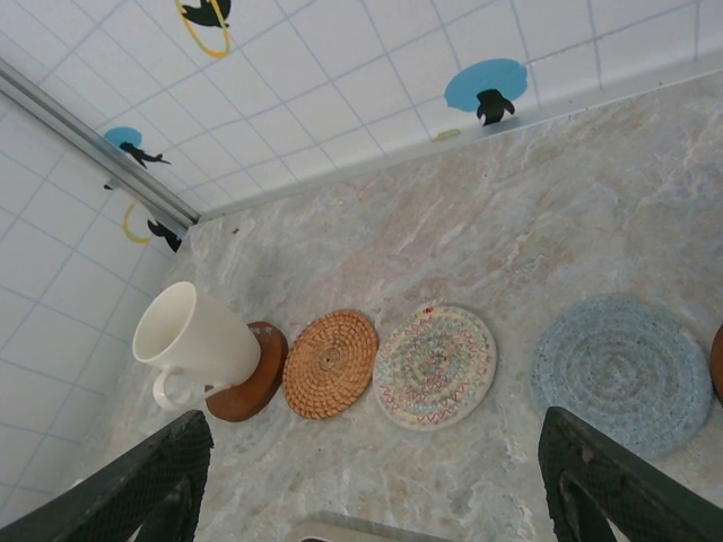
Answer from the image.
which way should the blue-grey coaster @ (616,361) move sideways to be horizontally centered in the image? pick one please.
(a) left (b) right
a
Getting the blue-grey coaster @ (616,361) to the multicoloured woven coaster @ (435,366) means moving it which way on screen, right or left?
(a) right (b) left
b
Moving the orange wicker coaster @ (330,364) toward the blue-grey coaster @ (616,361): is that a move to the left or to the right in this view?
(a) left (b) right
b
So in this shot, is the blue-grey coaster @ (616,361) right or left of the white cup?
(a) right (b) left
a
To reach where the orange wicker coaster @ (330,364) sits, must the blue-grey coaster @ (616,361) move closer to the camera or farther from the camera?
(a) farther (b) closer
a
